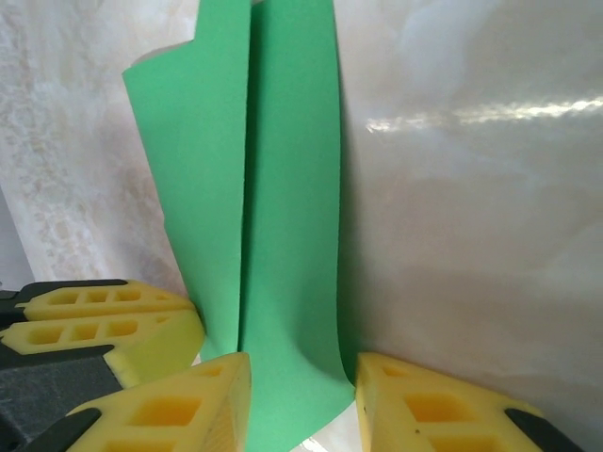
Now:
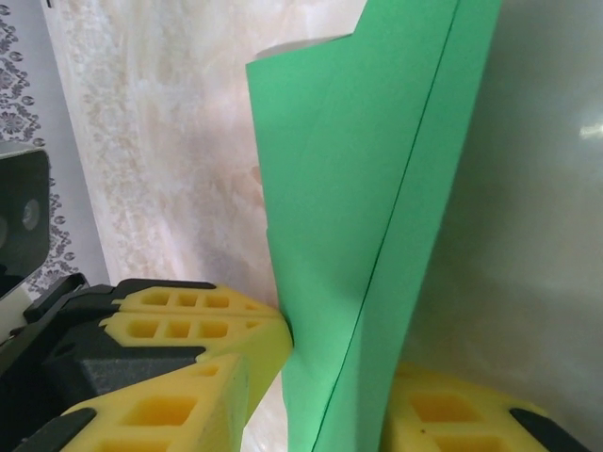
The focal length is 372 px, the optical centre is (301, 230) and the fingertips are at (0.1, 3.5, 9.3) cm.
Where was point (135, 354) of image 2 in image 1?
[36, 361]
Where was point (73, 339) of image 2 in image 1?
out of view
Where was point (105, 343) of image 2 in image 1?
[3, 353]
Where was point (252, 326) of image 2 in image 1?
[163, 320]
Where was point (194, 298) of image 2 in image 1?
[104, 295]
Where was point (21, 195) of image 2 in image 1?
out of view
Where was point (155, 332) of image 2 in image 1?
[60, 337]
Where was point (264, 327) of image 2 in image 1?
[174, 319]
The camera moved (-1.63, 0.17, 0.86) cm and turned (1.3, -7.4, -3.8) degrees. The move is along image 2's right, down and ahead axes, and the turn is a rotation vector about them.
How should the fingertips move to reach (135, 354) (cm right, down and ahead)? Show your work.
In image 1: (36, 361)
Lens distortion: small
Corrected for the turn = (36, 361) rotated by (-1.3, 7.4, 3.8) degrees = (94, 345)
Shift in x = 94 - 135 = -41 px
Pixels from centre = 94 - 301 = -207 px
Depth = (focal length * move right - pixels from centre * move ahead) / shift = (372 * (-1.63) - (-207) * 0.86) / (-41) = (-606.36 - (-178.02)) / (-41) = -428.34 / (-41) = 10.4 cm
Right of the camera = (x - centre x) * depth / focal length = (135 - 301) * 10.4 / 372 = -4.6 cm
Down from the camera = (y - centre y) * depth / focal length = (354 - 230) * 10.4 / 372 = 3.5 cm
From the fingertips = (right, down, depth) - fingertips = (-4.6, 3.5, 10.4) - (0.1, 3.5, 9.3) = (-4.7, 0.0, 1.1) cm
Is that point where the fingertips would close? maybe
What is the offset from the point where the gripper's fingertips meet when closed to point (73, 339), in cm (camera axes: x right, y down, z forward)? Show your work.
In image 1: out of view, so can't triangulate
Depth by eye ≈ 11.6 cm
Right of the camera = (x - centre x) * depth / focal length = (73 - 301) * 11.6 / 372 = -7.1 cm
Down from the camera = (y - centre y) * depth / focal length = (339 - 230) * 11.6 / 372 = 3.4 cm
From the fingertips = (right, down, depth) - fingertips = (-7.1, 3.4, 11.6) - (0.1, 3.5, 9.3) = (-7.2, -0.1, 2.3) cm
Is that point where the fingertips would close? no
